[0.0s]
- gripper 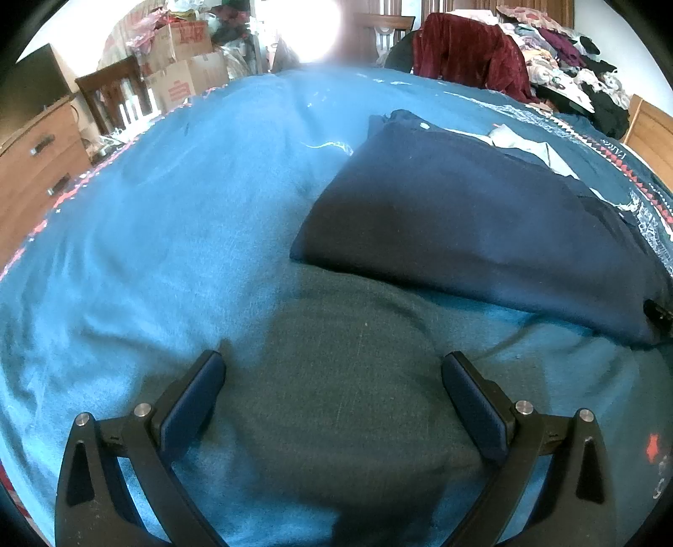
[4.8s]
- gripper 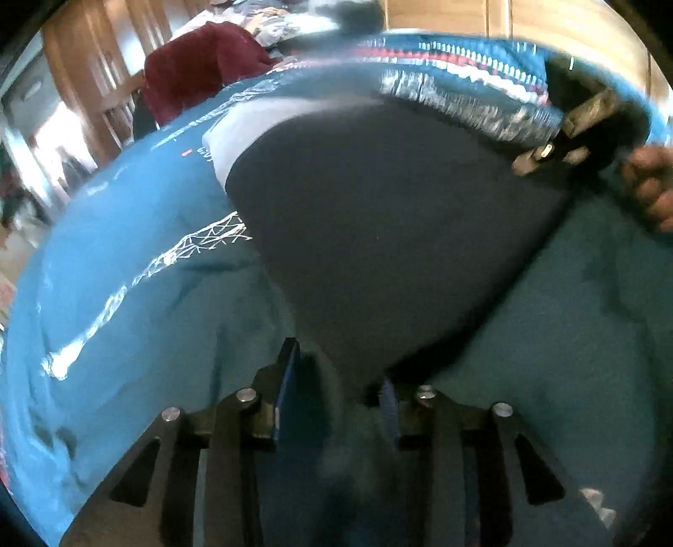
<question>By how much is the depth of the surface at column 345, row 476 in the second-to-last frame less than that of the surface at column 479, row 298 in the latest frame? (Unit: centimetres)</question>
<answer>3.8</answer>
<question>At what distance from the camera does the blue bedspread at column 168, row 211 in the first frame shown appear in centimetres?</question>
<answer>16.7</answer>
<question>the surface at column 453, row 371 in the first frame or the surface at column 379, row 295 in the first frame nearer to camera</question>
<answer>surface at column 453, row 371 in the first frame</answer>
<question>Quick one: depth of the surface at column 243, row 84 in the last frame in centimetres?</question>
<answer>65.9</answer>
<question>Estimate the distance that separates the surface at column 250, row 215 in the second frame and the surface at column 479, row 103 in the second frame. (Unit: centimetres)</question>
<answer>33.7</answer>
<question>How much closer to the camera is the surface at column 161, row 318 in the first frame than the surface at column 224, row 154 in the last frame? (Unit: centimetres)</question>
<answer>10.5</answer>
